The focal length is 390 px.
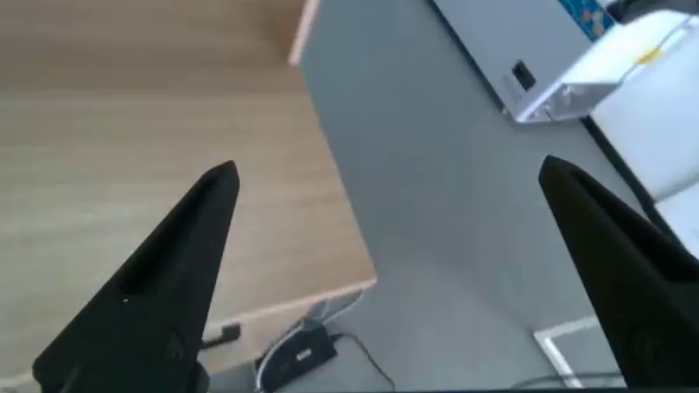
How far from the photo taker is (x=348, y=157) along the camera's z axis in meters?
1.573

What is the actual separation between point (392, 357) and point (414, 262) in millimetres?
362

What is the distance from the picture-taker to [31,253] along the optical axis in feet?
1.072

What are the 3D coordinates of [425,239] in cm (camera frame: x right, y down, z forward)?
(30.3, 16.8, 153.3)

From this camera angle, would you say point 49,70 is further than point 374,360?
No

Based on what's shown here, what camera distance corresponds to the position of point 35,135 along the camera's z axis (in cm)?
37.4

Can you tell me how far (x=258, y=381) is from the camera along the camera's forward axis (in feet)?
3.390

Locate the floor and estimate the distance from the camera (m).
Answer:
[455,157], 1.844 m

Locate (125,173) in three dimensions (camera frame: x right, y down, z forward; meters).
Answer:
(-0.225, -0.023, 0.389)

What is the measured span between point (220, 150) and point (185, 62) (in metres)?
0.138

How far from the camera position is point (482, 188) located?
1.812 meters

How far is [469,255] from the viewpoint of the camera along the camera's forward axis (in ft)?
5.159

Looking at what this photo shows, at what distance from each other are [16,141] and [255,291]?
0.870ft

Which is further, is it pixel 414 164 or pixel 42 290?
pixel 414 164

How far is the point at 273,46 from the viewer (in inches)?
22.12

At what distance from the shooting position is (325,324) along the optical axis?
3.984 feet

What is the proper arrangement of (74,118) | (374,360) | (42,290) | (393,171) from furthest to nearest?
(393,171) → (374,360) → (74,118) → (42,290)

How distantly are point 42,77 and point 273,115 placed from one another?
0.244m
